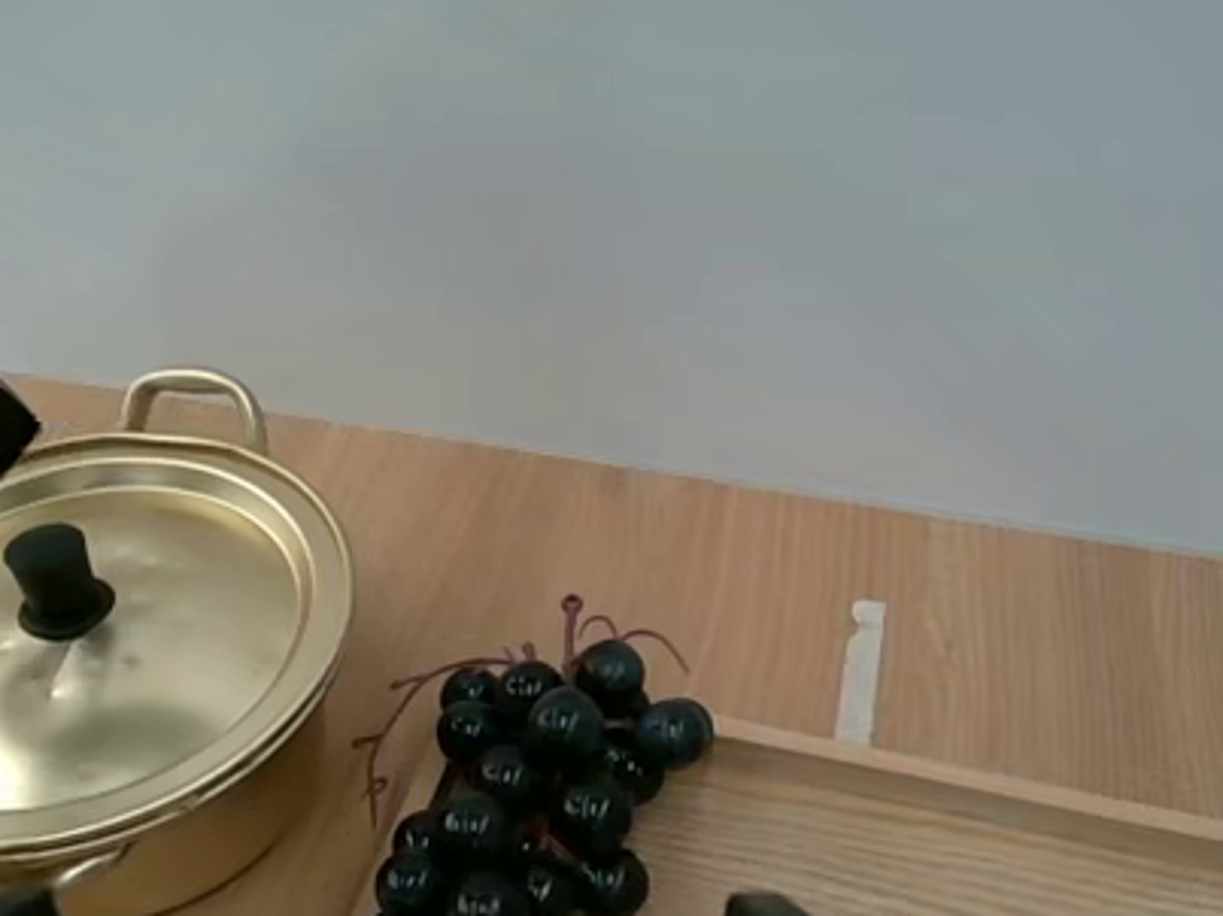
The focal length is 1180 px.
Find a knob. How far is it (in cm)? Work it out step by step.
Position in the image: (65, 599)
Opposite edges: (46, 524), (74, 639)
Apparent span = sqrt((74 - 46)^2 + (639 - 524)^2) = 118 px
Real span: about 3.4 cm
Distance = focal length * real span / apparent span = 1180 * 3.4 / 118 = 34.0 cm
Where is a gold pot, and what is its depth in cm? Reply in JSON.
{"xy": [89, 720], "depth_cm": 32.0}
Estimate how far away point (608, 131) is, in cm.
40.4
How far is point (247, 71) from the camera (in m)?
0.426
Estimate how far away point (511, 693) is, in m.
0.348
